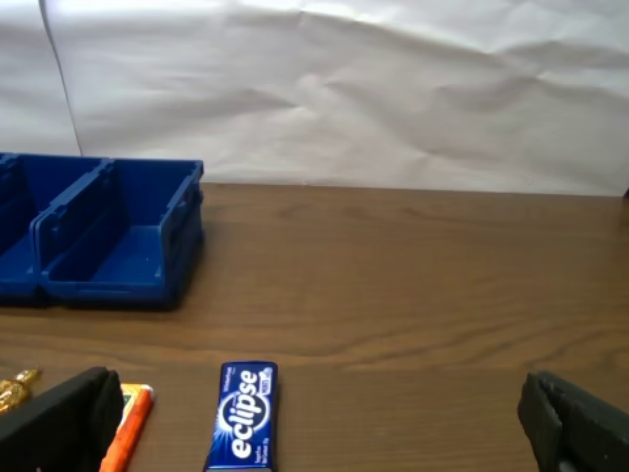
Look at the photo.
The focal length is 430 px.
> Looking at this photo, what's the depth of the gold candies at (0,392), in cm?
About 27.9 cm.
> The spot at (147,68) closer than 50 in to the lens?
Yes.
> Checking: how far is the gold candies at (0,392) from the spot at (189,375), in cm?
About 11.7 cm.
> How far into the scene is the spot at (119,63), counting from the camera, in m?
About 0.522 m.
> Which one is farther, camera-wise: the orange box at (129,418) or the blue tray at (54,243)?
The blue tray.
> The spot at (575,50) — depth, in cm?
About 54.3 cm.
